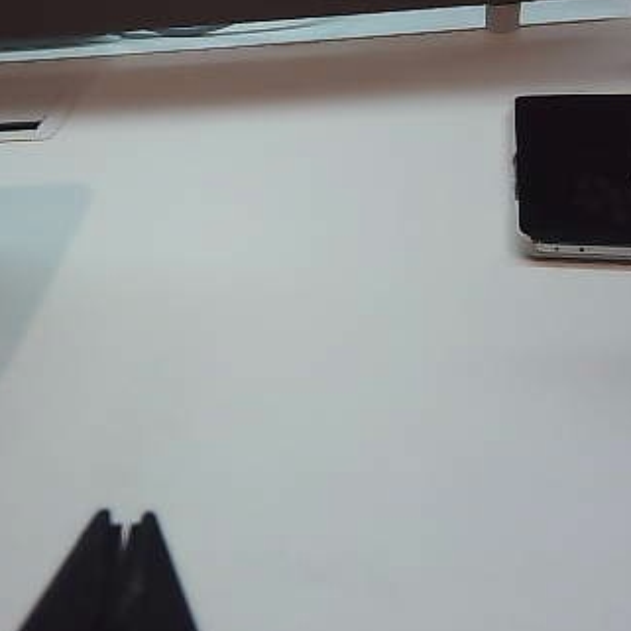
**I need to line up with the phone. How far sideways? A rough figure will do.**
right by 8 inches

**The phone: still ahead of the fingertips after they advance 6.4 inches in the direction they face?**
yes

